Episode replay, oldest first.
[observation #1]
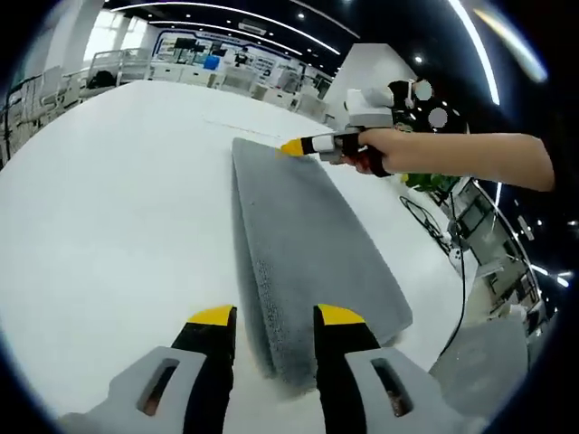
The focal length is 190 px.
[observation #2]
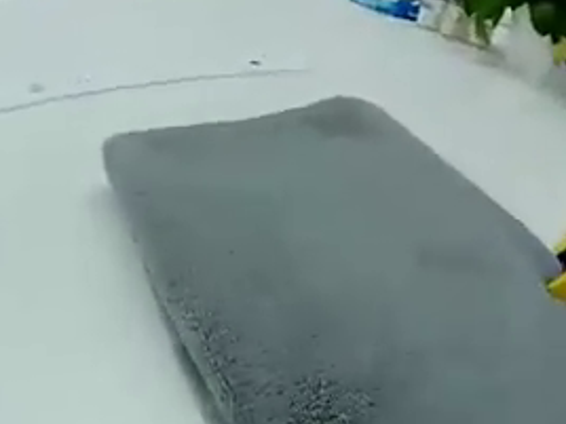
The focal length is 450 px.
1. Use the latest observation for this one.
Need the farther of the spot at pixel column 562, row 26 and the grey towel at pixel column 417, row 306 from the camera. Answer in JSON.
{"result": "spot at pixel column 562, row 26"}
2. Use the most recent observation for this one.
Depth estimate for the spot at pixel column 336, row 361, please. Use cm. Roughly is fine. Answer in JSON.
{"result_cm": 13}
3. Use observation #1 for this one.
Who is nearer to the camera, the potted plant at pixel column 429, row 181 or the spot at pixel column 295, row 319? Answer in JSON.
{"result": "spot at pixel column 295, row 319"}
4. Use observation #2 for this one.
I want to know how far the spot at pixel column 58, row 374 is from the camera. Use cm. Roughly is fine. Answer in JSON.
{"result_cm": 13}
